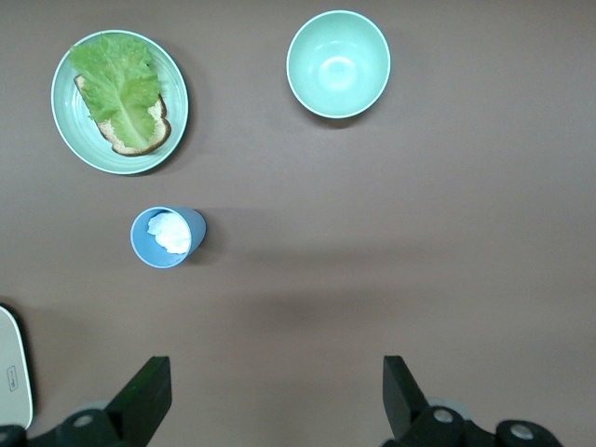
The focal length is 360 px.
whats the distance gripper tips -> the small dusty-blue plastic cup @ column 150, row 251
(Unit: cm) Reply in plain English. I'd put it at 39.6 cm.
